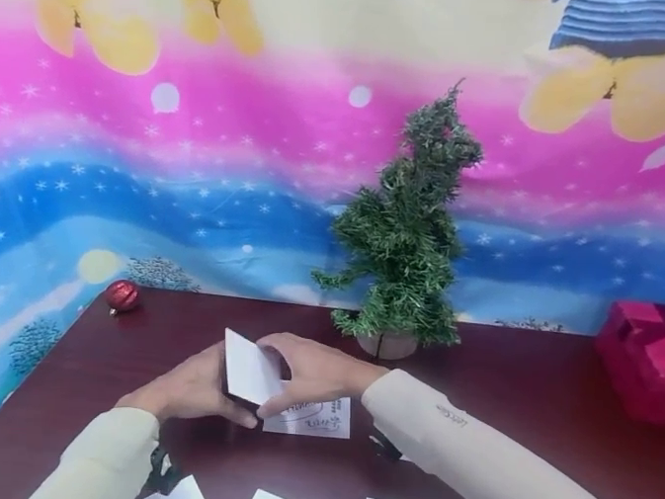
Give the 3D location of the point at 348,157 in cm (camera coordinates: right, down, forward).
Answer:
(2.0, -13.4, 62.6)

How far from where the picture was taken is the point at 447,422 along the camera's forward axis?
41.4 centimetres

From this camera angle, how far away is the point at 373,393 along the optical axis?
0.451 m

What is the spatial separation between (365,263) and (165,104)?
1.129ft

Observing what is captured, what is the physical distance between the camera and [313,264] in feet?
2.462

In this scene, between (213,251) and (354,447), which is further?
(213,251)

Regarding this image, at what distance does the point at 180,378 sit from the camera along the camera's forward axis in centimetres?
47.2

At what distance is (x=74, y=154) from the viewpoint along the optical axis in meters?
0.652

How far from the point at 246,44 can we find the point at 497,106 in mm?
304

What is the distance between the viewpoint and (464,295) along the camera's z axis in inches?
30.04

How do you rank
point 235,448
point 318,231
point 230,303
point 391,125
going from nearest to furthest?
point 235,448, point 391,125, point 318,231, point 230,303

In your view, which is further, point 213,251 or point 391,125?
point 213,251

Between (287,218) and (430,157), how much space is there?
0.269 meters

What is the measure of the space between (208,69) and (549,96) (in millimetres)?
397

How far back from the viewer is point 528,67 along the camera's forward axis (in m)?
0.553

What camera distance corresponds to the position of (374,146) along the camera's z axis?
0.624 metres

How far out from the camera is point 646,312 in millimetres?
666

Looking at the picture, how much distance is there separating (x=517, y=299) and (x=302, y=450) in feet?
1.387

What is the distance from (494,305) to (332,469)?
0.389 m

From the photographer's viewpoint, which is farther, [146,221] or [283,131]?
[146,221]

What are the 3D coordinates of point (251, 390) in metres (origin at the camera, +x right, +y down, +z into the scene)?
(-0.090, 0.173, 0.498)

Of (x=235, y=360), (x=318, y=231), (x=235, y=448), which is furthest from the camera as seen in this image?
(x=318, y=231)

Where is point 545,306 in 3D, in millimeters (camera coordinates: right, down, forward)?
(329, 101, 753)
